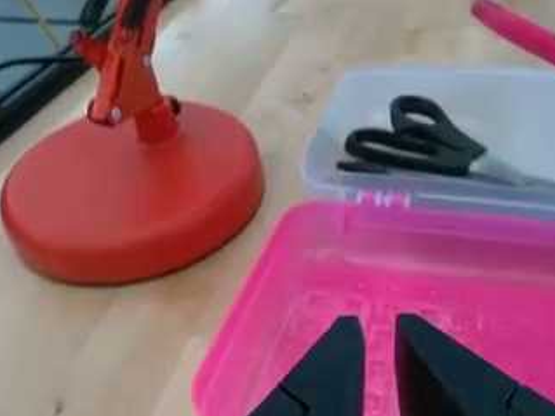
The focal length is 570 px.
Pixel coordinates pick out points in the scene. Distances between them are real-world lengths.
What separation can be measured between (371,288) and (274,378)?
0.064 metres

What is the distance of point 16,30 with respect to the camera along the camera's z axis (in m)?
2.911

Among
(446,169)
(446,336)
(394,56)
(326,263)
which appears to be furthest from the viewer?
(394,56)

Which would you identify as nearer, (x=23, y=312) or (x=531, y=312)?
(x=531, y=312)

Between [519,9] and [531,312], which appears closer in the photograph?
[531,312]

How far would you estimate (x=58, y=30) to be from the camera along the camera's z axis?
284.2 centimetres

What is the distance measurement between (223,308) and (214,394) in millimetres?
51

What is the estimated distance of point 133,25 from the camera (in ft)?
0.960

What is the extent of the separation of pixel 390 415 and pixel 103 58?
220 mm

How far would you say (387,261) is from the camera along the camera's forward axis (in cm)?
27.5

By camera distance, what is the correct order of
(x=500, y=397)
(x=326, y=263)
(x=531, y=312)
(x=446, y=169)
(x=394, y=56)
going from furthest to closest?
(x=394, y=56), (x=446, y=169), (x=326, y=263), (x=531, y=312), (x=500, y=397)

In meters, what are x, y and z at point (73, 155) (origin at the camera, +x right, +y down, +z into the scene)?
(-0.118, -0.030, 0.340)

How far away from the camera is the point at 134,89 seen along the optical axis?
305mm

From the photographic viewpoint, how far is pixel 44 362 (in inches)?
10.10

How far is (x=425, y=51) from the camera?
457mm

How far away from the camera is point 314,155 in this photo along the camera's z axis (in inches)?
13.25

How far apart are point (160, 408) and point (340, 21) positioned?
39.8 cm

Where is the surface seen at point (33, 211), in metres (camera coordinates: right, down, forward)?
(-0.126, 0.002, 0.303)

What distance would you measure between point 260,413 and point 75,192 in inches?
10.53

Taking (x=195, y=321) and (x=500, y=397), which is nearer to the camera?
(x=500, y=397)

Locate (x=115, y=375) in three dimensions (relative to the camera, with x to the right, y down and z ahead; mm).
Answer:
(-70, 73, 246)

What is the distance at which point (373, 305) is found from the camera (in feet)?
0.838

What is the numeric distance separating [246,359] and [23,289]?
0.131 meters
